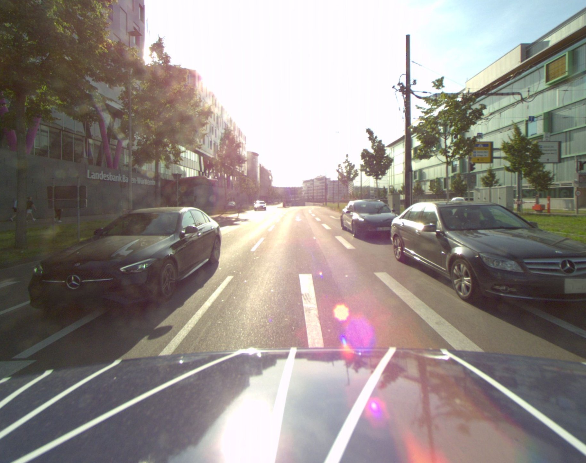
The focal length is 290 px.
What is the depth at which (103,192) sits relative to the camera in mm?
29965

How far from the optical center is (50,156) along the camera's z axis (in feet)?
82.5

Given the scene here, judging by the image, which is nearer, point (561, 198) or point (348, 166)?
point (348, 166)

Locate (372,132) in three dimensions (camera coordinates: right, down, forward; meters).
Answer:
(5.93, -7.28, 20.88)

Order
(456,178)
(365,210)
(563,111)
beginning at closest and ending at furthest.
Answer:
(365,210), (563,111), (456,178)

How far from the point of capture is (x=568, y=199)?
35.5 m

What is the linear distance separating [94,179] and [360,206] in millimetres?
27843

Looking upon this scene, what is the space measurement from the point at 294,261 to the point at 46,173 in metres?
25.4

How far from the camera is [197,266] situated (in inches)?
240

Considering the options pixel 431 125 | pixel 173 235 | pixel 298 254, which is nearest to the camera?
pixel 173 235

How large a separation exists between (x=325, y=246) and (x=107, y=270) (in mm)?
7137

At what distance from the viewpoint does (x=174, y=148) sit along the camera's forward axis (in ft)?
67.8

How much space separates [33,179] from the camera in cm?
2202

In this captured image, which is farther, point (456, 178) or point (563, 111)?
point (456, 178)

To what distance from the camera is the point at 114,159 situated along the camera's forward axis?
106 feet

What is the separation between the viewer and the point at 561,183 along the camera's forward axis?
41005 millimetres

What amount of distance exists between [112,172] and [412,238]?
34028mm

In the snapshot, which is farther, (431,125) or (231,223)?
(231,223)

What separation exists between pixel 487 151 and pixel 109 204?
40.4 meters

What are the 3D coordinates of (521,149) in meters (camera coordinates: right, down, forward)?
(16.05, -5.73, 19.91)

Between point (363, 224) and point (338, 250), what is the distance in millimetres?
2203

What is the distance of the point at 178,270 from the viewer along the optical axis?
5.36 m

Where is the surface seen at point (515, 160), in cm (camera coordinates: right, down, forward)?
(1655, -526, 2118)
